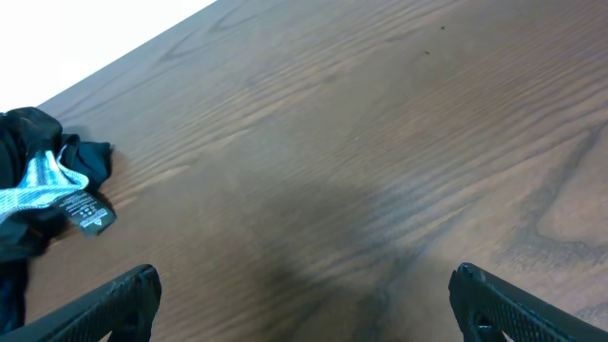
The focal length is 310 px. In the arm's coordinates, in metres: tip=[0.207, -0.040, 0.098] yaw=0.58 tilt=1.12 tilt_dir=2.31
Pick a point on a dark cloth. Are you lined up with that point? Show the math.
Dark cloth: pixel (30, 128)
Where the gripper would land if lowered vertically: (362, 335)
Offset right in the picture ~ -0.322 m
Offset up in the picture ~ 0.197 m
Picture right, in the arm's axes = (cos(yaw), sin(yaw)) = (cos(0.58), sin(0.58)) = (0.836, 0.548)
Picture up, in the arm's axes = (-sin(yaw), cos(yaw)) = (-0.548, 0.836)
Move = offset right * picture right + offset up * picture up = -0.322 * (0.836, 0.548) + 0.197 * (-0.548, 0.836) = (-0.377, -0.012) m
Target = tip + move = (0.207, -0.040) + (-0.377, -0.012) = (-0.170, -0.052) m
Distance to move = sqrt((-0.377)**2 + (-0.012)**2) = 0.377 m
Lined up (within 0.02 m)? 0.377 >= 0.02, so no
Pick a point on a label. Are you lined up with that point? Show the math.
Label: pixel (85, 210)
Where the gripper would land if lowered vertically: (362, 335)
Offset right in the picture ~ -0.248 m
Offset up in the picture ~ 0.111 m
Picture right, in the arm's axes = (cos(yaw), sin(yaw)) = (cos(0.58), sin(0.58)) = (0.836, 0.548)
Picture up, in the arm's axes = (-sin(yaw), cos(yaw)) = (-0.548, 0.836)
Move = offset right * picture right + offset up * picture up = -0.248 * (0.836, 0.548) + 0.111 * (-0.548, 0.836) = (-0.268, -0.043) m
Target = tip + move = (0.207, -0.040) + (-0.268, -0.043) = (-0.061, -0.083) m
Distance to move = sqrt((-0.268)**2 + (-0.043)**2) = 0.271 m
Lined up (within 0.02 m)? 0.271 >= 0.02, so no
